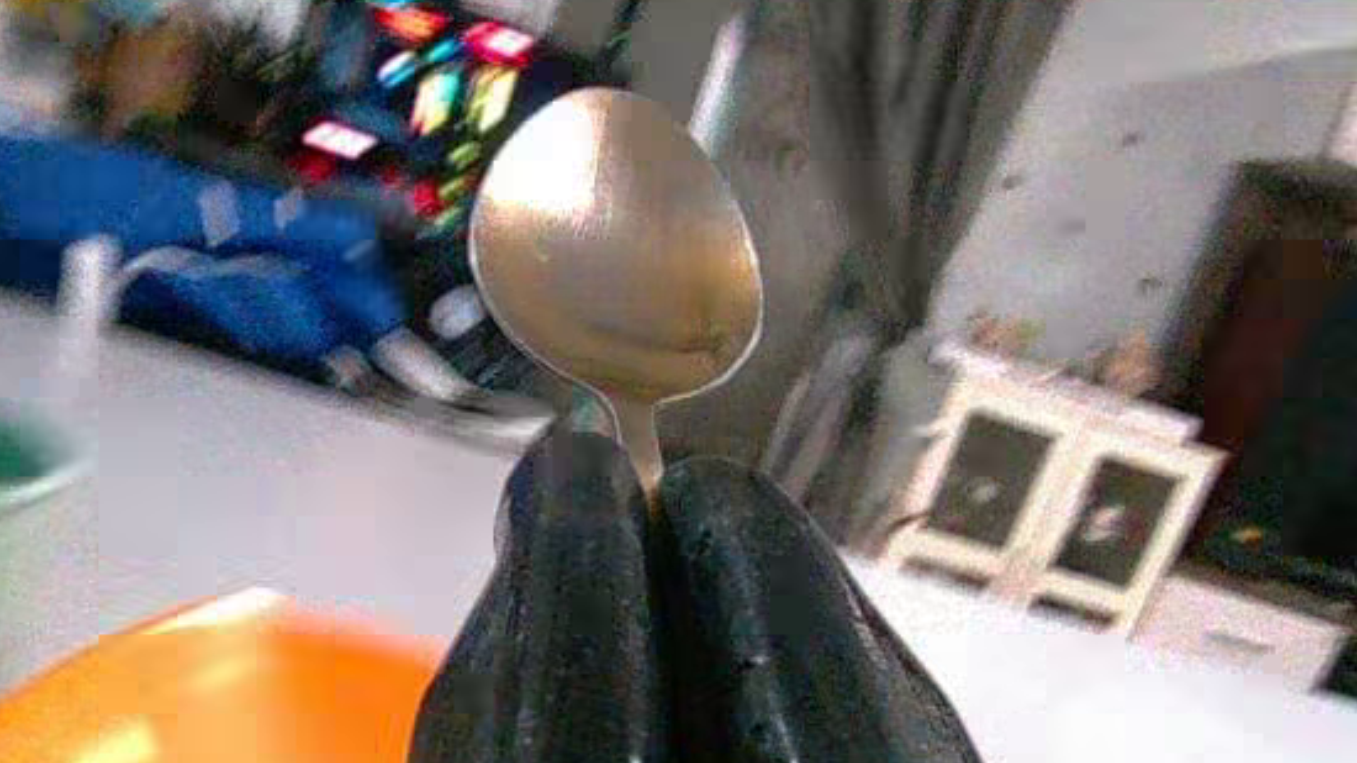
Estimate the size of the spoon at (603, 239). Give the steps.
Real size ≈ 4.3 cm
Edge pixels: (512, 139), (729, 376)
Apparent size = √((729 − 512)² + (376 − 139)²) = 321 px
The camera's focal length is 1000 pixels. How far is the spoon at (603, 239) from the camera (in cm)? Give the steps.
Depth = focal length × real size ÷ apparent size = 1000 × 4.3 ÷ 321 = 13.4 cm
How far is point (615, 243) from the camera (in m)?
0.133
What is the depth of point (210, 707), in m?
0.223
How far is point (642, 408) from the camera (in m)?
0.127
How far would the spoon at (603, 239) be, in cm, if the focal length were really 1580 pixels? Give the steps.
Depth = focal length × real size ÷ apparent size = 1580 × 4.3 ÷ 321 = 21.2 cm
